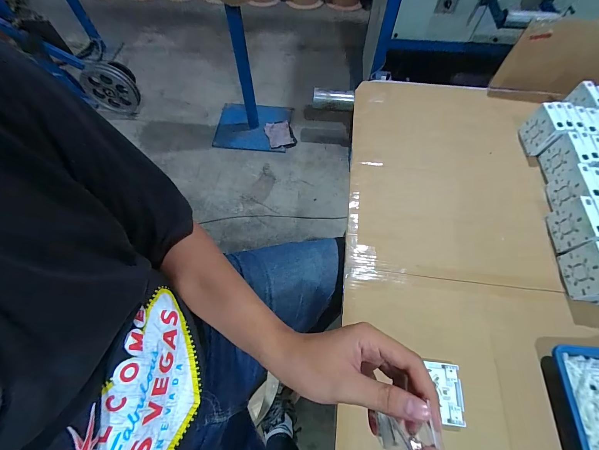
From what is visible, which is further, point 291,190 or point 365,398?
point 291,190

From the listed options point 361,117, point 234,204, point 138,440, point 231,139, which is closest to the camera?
point 138,440

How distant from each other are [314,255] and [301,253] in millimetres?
28

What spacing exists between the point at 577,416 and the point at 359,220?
458 millimetres

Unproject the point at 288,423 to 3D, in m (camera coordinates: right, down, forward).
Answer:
(-0.035, 0.607, 0.841)

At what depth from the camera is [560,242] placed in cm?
55.6

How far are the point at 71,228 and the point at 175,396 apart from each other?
220mm

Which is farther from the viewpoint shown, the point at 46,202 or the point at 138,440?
the point at 138,440

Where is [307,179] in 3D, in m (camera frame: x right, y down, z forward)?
(0.044, -0.256, 1.544)

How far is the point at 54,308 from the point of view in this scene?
0.668 feet

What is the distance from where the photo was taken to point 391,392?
8.76 inches

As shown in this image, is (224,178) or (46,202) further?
(224,178)

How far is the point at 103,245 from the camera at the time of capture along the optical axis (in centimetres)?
25.4

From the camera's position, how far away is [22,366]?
0.182 metres

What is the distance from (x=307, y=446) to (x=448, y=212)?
3.241ft

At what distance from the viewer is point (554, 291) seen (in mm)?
528

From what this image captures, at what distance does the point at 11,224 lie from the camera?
7.19 inches

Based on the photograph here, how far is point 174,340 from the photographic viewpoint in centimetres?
32.8

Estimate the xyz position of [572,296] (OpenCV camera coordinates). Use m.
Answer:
(0.513, 0.134, 0.517)

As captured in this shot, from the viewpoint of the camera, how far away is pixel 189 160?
1.606 m

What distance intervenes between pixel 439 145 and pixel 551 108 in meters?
0.238

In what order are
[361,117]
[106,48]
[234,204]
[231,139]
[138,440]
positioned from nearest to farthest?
[138,440], [361,117], [234,204], [231,139], [106,48]

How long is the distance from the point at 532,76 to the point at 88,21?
9.157 feet
